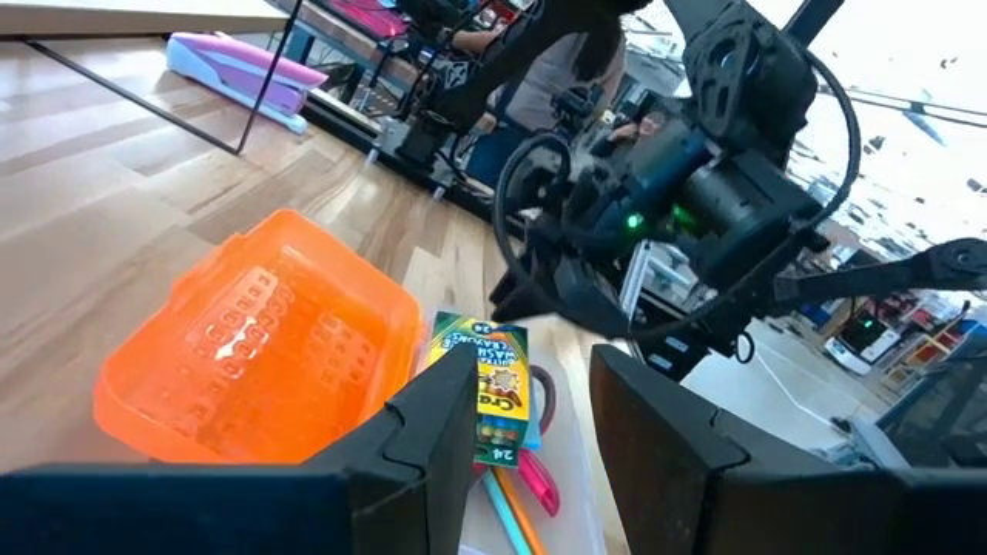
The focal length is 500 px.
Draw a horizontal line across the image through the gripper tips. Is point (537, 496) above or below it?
below
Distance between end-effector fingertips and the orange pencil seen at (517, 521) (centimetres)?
24.9
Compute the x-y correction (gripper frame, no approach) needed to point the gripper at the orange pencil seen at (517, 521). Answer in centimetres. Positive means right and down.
(0.2, 19.8)
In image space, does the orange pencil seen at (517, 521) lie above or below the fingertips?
below
